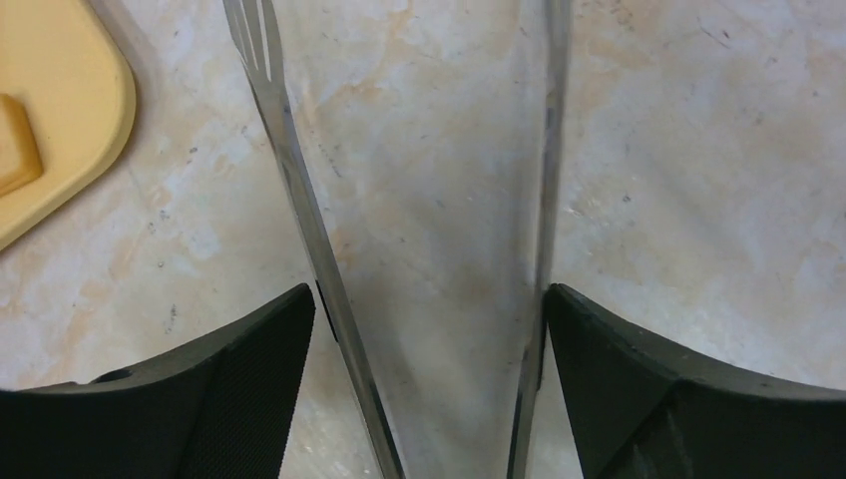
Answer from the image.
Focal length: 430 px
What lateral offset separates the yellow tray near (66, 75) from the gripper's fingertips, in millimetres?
147 millimetres to the left

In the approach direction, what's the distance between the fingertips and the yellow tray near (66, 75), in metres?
0.080 metres

